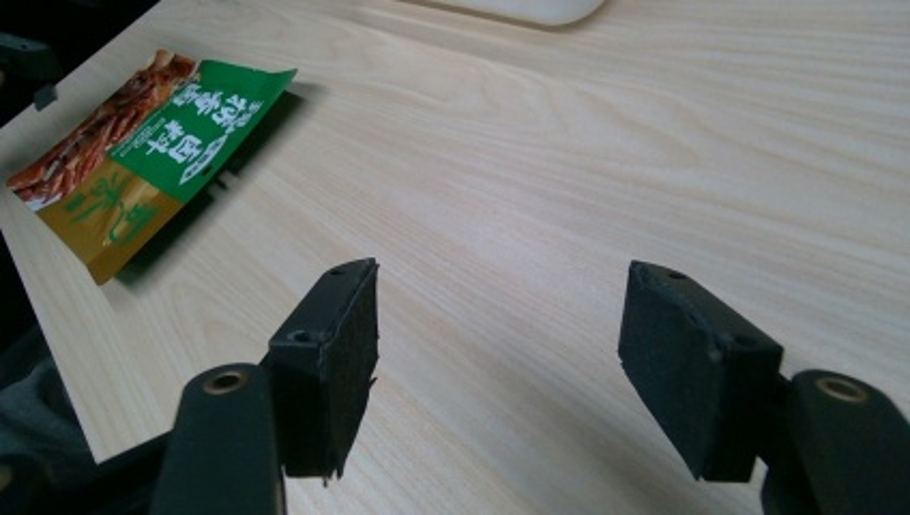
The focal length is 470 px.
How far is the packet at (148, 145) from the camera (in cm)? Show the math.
True span ≈ 16.3 cm
Endpoints: (56, 231), (235, 65)
Apparent span = √((235 - 56)² + (231 - 65)²) = 244 px
Depth = focal length × true span / apparent span = 470 × 16.3 / 244 = 31.4 cm
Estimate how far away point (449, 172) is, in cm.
21.6
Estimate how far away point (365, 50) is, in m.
0.30
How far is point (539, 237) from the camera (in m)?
0.18
